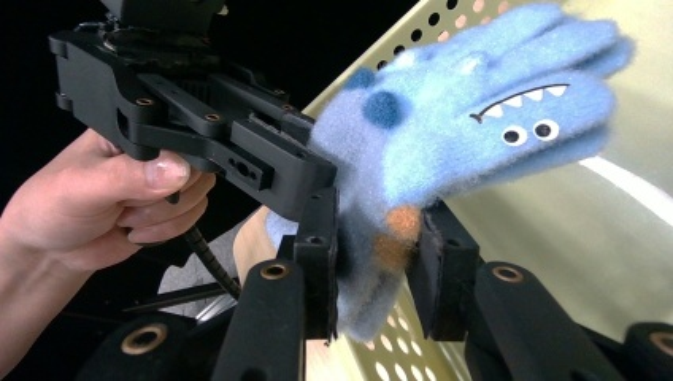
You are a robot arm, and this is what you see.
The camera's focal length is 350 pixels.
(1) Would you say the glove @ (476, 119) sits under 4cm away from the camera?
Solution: no
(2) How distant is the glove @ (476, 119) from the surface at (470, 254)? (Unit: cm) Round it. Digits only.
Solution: 4
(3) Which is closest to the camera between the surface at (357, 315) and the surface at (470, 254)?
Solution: surface at (470, 254)
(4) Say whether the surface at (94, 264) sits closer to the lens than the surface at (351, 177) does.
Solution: no
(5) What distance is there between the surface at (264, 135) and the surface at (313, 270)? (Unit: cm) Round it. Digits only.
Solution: 6
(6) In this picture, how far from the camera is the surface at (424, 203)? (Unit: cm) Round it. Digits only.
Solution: 9
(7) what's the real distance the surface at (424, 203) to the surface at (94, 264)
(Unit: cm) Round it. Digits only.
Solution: 19
